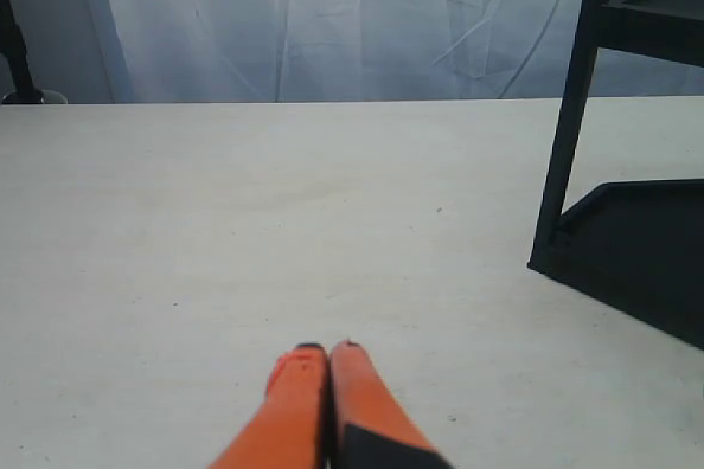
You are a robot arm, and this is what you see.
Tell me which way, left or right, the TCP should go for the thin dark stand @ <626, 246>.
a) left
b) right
b)

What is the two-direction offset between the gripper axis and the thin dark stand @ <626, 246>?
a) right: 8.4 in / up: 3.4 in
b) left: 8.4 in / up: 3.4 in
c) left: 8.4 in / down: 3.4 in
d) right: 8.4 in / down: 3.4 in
d)

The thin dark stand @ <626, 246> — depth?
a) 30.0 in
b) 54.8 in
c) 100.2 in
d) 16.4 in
d)

